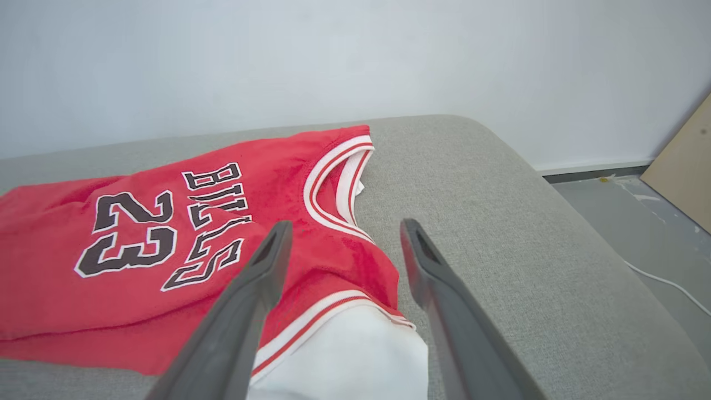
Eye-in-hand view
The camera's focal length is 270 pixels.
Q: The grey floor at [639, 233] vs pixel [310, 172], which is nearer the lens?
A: Pixel [310, 172].
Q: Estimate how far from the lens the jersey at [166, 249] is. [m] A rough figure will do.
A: Approximately 0.23 m.
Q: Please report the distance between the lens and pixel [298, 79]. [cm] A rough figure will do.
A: Approximately 53 cm.
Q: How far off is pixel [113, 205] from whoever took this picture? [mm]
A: Approximately 255 mm.
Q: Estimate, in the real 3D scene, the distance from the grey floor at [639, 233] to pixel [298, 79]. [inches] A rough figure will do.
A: Approximately 37 in.
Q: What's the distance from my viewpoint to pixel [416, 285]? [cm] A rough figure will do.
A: Approximately 9 cm.
